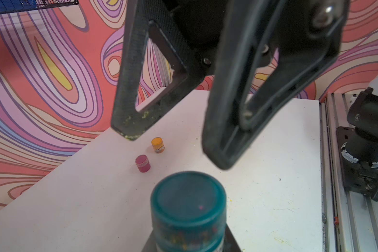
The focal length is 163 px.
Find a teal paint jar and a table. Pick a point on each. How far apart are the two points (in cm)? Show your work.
Teal paint jar: at (189, 250), depth ~ 6.1 cm
Table: at (56, 222), depth ~ 37.8 cm
Difference across the image ~ 34.0 cm
Depth difference = 37.8 - 6.1 = 31.7 cm
Total distance = sqrt(difference across the image**2 + depth difference**2) = sqrt(34.0**2 + 31.7**2) = 46.5 cm
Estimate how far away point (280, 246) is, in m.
0.275
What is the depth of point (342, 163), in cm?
35.9
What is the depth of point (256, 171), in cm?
39.1
